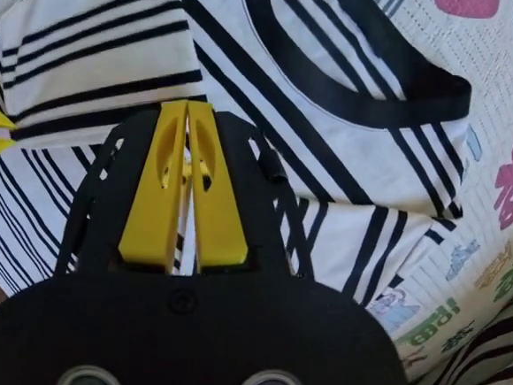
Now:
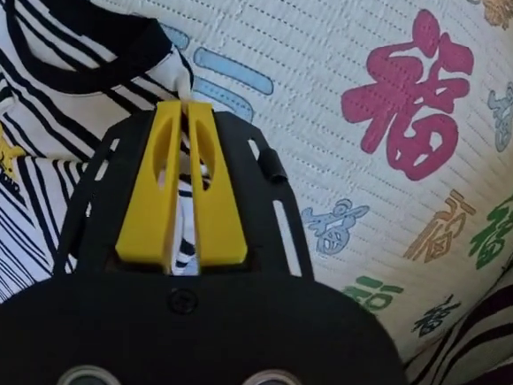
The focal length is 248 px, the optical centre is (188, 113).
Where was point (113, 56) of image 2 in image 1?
[403, 95]
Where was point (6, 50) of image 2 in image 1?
[223, 16]
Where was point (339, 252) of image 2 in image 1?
[452, 278]
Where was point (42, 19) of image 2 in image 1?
[322, 6]
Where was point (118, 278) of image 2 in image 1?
on the gripper
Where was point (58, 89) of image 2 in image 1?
[326, 106]
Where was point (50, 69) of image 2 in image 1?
[318, 74]
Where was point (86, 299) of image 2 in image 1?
on the gripper
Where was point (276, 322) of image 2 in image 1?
on the gripper
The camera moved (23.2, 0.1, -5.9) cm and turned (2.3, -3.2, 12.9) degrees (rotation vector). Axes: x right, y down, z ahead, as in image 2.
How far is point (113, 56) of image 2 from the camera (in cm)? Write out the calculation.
Same point in image 1: (403, 95)
Lens distortion: too large to triangulate
Depth by eye: about 20.0 cm
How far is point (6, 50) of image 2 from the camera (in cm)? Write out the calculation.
Same point in image 1: (223, 16)
Lens distortion: too large to triangulate
Depth by eye: about 23.4 cm
